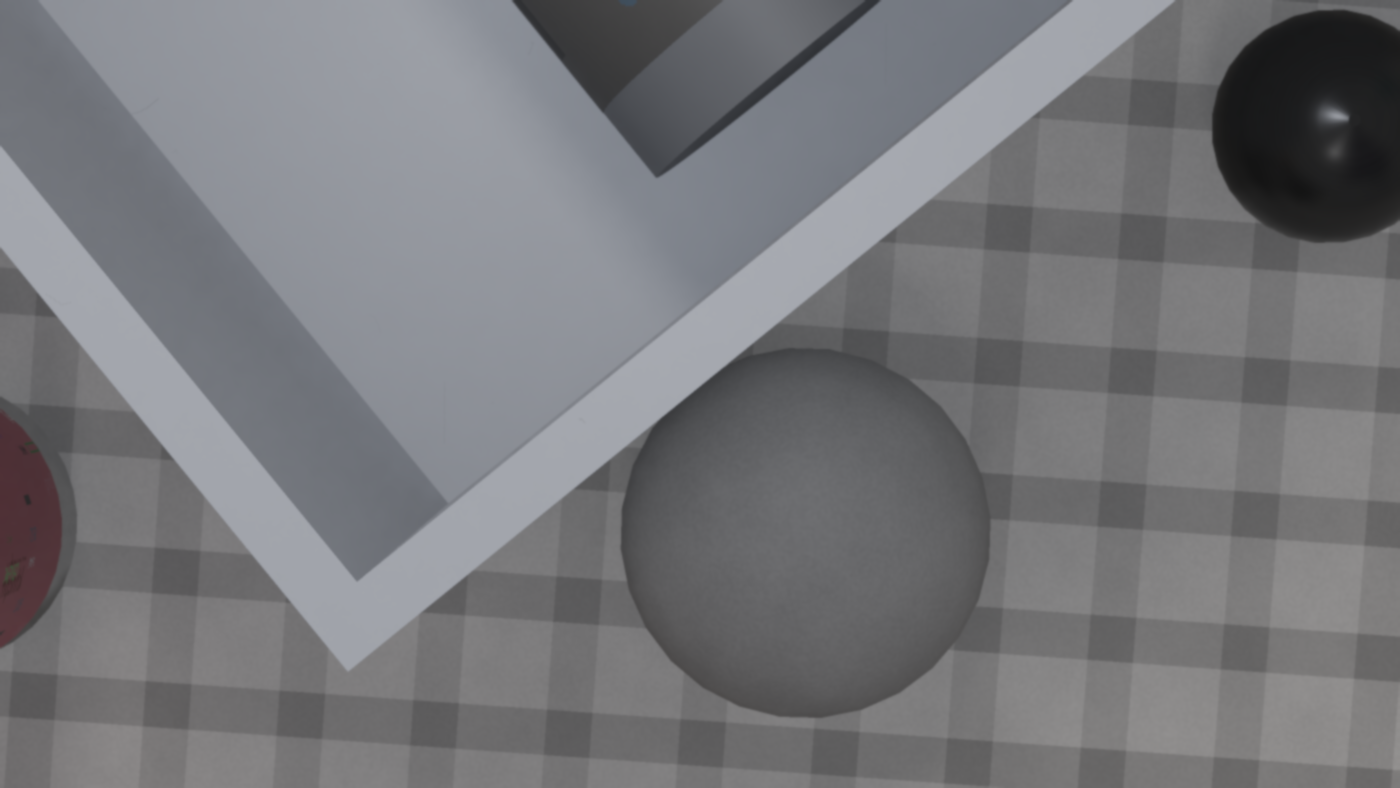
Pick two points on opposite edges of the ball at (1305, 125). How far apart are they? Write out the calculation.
True size ~ 4.1 cm
Endpoints: (1305, 13), (1305, 240)
Apparent size = 240 - 13 = 227 px
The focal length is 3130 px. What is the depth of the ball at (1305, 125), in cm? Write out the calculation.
Depth = focal length * true size / apparent size = 3130 * 4.1 / 227 = 56.5 cm
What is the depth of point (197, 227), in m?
0.557
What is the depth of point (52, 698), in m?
0.599
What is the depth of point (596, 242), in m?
0.594
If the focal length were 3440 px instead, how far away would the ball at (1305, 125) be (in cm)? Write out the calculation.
Depth = focal length * true size / apparent size = 3440 * 4.1 / 227 = 62.1 cm
